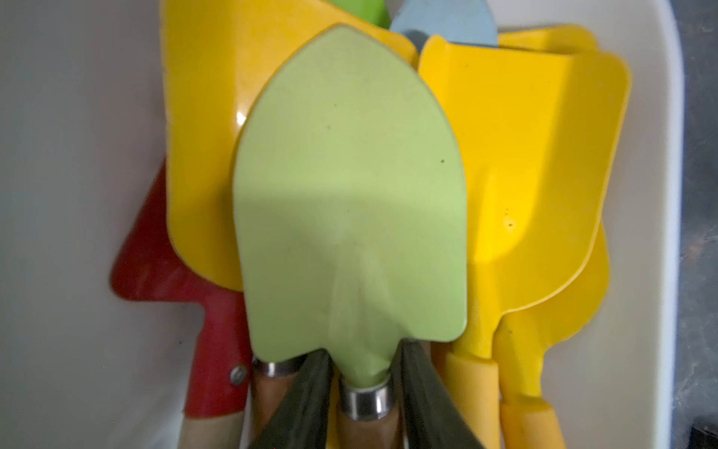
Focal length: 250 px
Does the extended centerline of the gripper come within 5 centimetres of the pale green shovel at (350, 186)? (Y/N)
N

What is the remaining forward travel for the fingers to reach the pale green shovel at (350, 186)?
Around 1.0 centimetres

